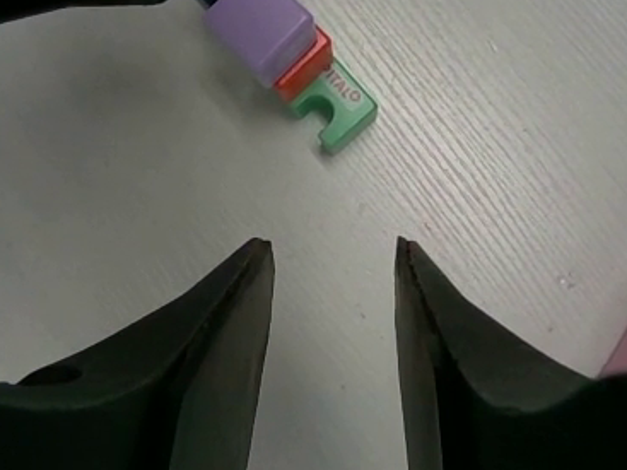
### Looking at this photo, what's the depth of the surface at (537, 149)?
Maybe 0.320 m.

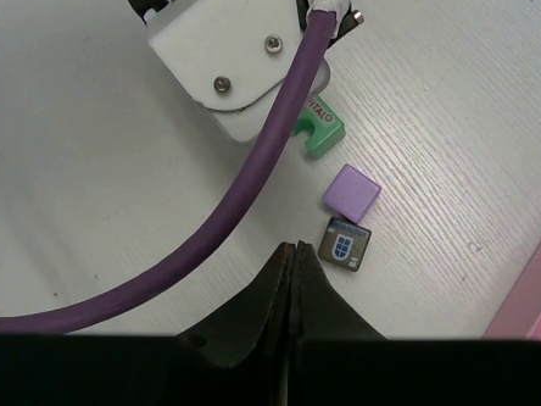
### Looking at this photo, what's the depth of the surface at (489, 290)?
Maybe 0.319 m.

